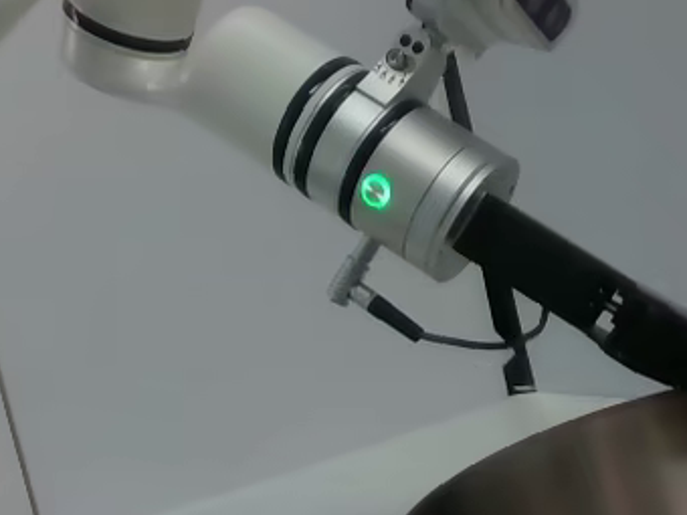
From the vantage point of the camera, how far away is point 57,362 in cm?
87.2

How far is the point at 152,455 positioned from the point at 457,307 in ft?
0.932

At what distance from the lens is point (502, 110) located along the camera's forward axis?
964mm

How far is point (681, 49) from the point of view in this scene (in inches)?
30.88

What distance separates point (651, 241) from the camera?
33.67 inches

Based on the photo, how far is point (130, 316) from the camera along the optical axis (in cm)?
89.6

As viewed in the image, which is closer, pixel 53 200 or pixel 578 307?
pixel 578 307

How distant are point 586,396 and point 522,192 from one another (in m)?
0.170

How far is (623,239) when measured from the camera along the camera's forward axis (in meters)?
0.881

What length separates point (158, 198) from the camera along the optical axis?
35.71 inches

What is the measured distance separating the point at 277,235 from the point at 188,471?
0.193 meters

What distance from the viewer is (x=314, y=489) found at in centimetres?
87.0

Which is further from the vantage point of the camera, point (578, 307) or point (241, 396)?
point (241, 396)

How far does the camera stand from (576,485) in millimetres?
453

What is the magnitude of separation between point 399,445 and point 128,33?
524 mm

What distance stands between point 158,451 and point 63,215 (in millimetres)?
187

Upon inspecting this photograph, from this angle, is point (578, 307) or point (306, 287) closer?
point (578, 307)

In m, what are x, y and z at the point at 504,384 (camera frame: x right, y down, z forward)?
(0.136, 0.108, 1.032)

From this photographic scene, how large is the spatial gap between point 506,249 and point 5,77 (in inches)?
19.87

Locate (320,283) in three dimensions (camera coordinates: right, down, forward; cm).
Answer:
(-1.8, 2.1, 96.1)

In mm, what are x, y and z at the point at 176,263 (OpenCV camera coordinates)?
(-124, 5, 912)
